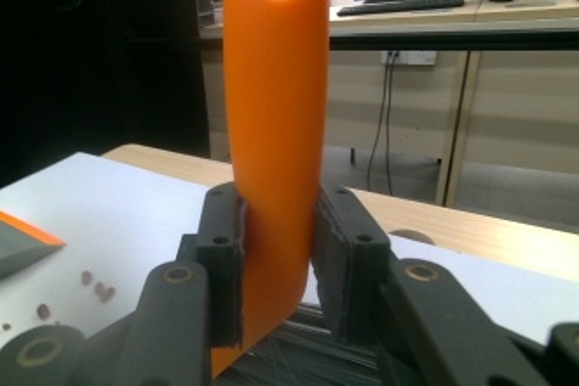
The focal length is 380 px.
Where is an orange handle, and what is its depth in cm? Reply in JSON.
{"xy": [276, 48], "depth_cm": 7.7}
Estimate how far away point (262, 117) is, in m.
0.08
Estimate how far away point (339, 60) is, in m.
1.39
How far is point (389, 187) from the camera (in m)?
1.50
